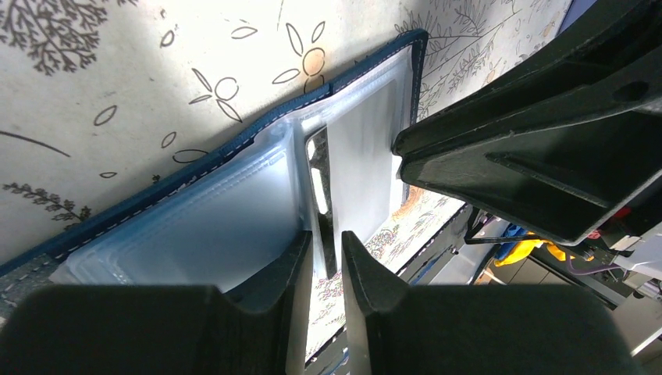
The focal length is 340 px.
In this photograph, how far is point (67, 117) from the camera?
6.7 centimetres

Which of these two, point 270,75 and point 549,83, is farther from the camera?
point 549,83

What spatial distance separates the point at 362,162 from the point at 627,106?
0.09 metres

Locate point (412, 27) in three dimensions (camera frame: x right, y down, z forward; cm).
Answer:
(3.2, -6.6, 13.5)

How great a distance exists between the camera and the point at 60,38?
60 mm

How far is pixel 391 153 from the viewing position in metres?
0.17

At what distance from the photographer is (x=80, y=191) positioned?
76 mm

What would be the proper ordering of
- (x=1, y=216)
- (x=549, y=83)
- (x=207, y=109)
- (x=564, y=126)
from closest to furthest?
(x=1, y=216)
(x=207, y=109)
(x=564, y=126)
(x=549, y=83)

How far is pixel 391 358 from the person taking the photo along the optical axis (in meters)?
0.05

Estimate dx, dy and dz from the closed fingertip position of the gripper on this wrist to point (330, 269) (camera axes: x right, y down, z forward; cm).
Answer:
(0.1, 2.1, 2.1)

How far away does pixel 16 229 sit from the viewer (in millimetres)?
71

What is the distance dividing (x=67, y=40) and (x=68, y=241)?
4.5cm

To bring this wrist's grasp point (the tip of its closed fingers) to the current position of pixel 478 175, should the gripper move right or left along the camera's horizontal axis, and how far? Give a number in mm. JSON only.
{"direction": "right", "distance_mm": 62}

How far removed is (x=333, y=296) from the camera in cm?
22.7

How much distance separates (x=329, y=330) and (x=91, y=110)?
0.23 metres

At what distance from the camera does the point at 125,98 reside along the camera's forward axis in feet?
0.24

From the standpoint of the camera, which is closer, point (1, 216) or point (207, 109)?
point (1, 216)

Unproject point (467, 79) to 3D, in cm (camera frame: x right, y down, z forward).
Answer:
(8.1, -6.7, 20.1)

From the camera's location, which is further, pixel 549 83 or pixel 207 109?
pixel 549 83

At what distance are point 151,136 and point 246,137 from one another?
2.6 centimetres

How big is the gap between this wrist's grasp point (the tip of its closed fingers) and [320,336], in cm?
13.8

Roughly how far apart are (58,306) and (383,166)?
0.478ft

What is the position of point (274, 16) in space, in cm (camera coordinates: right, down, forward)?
(-1.5, -4.6, 8.9)

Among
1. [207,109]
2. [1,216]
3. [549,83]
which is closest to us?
[1,216]

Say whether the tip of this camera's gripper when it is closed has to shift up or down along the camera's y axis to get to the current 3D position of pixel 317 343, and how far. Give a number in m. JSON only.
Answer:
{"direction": "down", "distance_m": 0.098}

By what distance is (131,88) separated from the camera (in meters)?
0.07

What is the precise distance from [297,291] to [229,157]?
4.5cm
